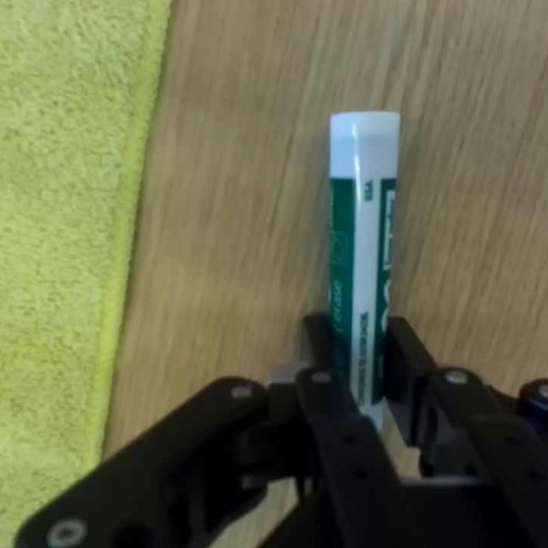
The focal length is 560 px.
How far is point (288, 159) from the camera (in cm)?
16.3
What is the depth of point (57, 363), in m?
0.171
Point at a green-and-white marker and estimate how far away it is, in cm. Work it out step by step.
Position in the image: (363, 164)
Endpoints: (329, 266), (389, 270)
Size in the image = √((389 - 329)² + (270 - 266)²) = 60 px
Physical size ≈ 1.6 cm
Distance = focal length × physical size / size in the image = 560 × 1.6 / 60 = 14.9 cm
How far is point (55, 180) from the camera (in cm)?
15.9
